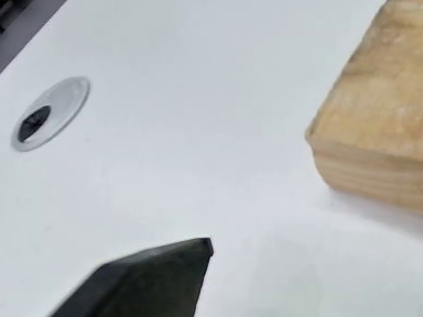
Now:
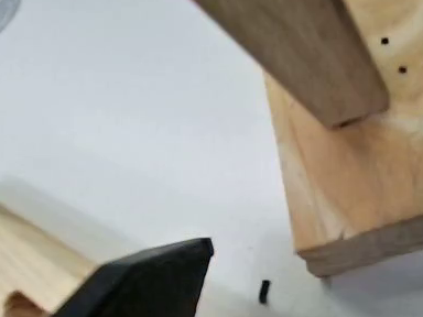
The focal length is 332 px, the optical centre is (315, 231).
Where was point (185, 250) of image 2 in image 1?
on the gripper
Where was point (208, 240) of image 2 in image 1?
on the gripper
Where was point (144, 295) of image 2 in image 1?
on the gripper
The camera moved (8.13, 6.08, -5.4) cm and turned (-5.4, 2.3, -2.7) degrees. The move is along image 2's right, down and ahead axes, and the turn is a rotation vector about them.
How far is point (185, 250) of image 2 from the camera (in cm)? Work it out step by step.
In image 1: it moves with the camera, so can't triangulate
Estimated depth ≈ 8.4 cm
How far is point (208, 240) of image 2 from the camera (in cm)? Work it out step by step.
In image 1: it moves with the camera, so can't triangulate
Estimated depth ≈ 9.2 cm
